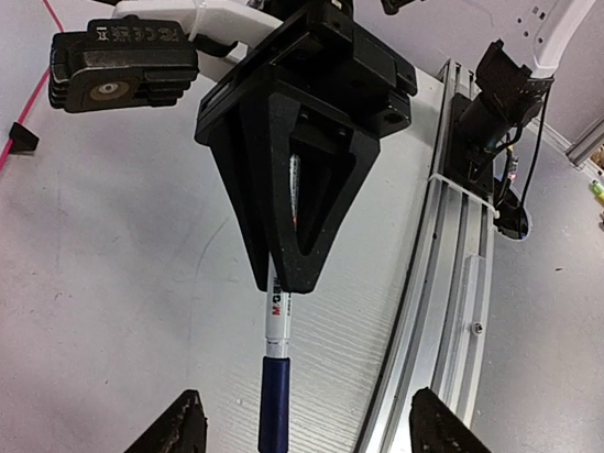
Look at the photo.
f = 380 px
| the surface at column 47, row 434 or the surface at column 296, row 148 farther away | The surface at column 47, row 434. |
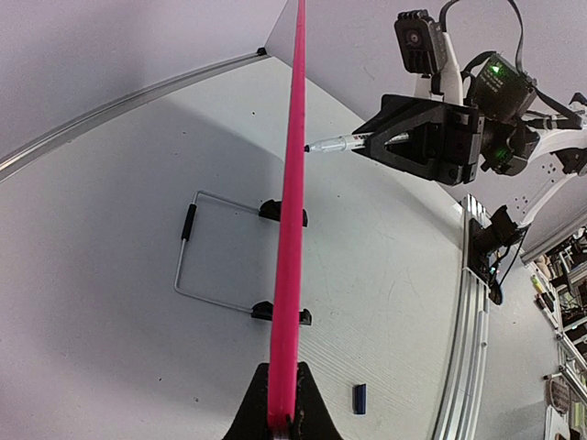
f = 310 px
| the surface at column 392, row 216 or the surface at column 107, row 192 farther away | The surface at column 392, row 216. |
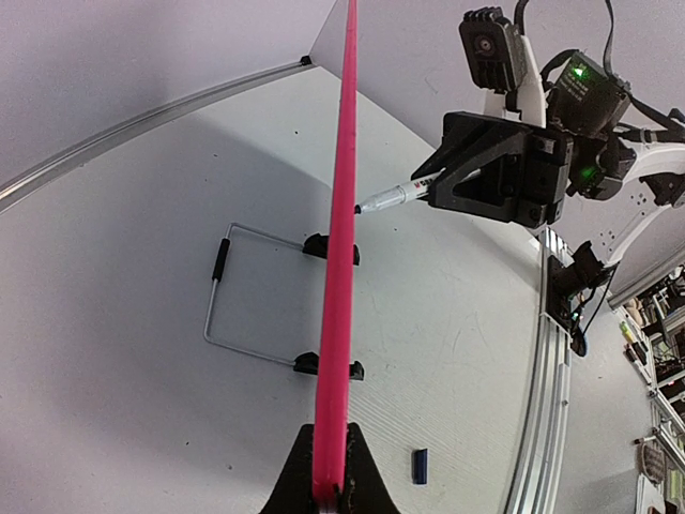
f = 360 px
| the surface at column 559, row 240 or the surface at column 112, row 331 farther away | The surface at column 559, row 240. |
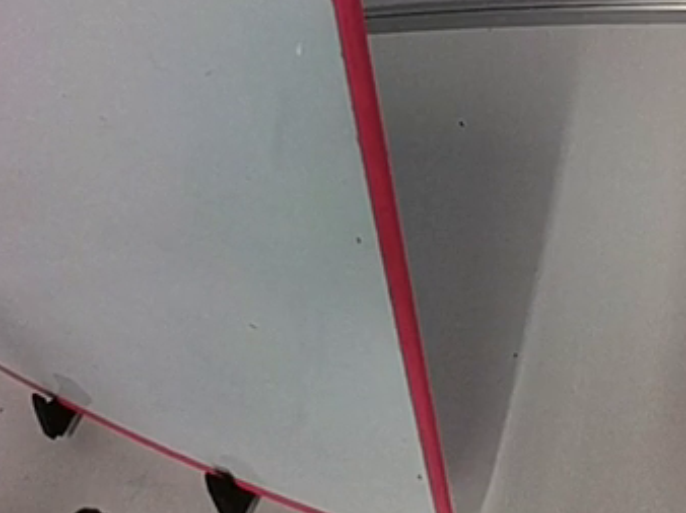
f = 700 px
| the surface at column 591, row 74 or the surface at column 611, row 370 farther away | The surface at column 591, row 74. |
